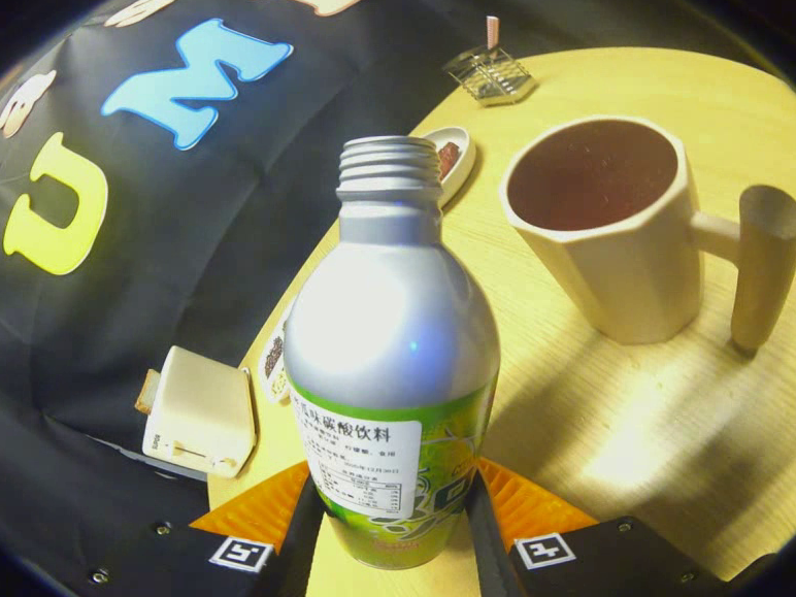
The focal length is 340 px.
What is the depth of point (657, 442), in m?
0.133
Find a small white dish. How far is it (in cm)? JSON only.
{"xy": [448, 134], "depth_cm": 40.4}
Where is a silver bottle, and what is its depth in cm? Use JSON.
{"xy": [392, 343], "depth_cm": 7.4}
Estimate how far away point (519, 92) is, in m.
0.353
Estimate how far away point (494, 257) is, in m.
0.273
